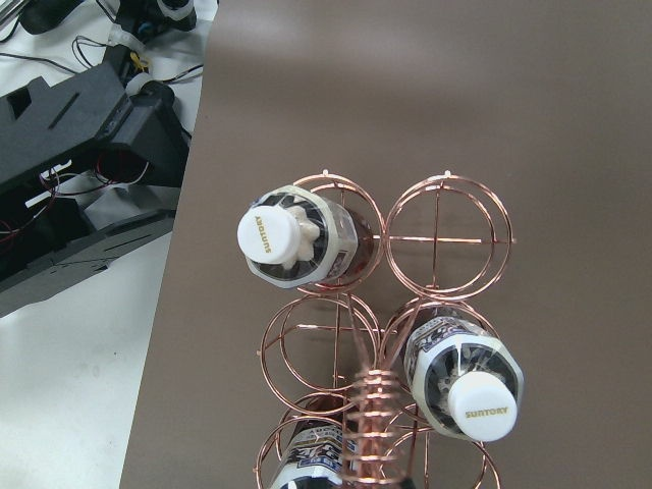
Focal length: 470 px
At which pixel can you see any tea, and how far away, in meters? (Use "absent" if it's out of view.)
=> (277, 235), 0.253 m
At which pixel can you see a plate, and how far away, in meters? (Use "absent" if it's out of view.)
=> absent
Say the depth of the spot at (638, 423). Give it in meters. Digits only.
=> 0.437
